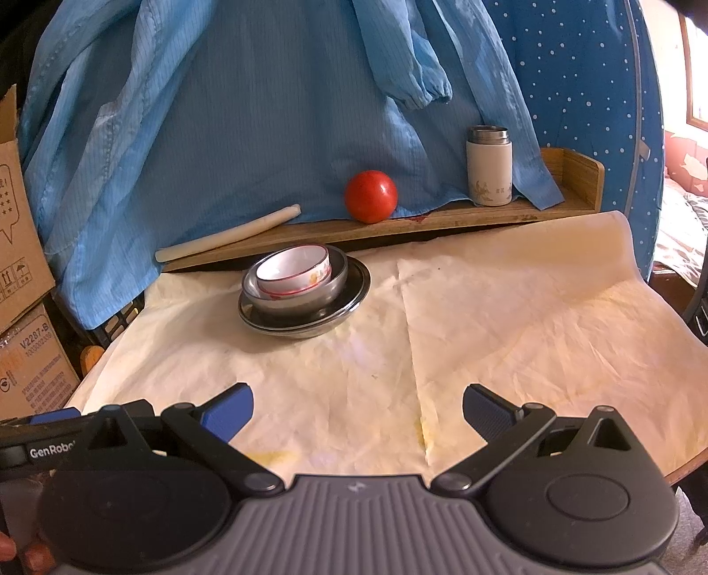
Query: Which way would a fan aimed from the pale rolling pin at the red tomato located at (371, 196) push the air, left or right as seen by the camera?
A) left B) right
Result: B
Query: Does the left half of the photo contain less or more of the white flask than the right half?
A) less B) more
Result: A
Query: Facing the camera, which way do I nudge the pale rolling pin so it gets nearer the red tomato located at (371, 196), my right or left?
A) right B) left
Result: B
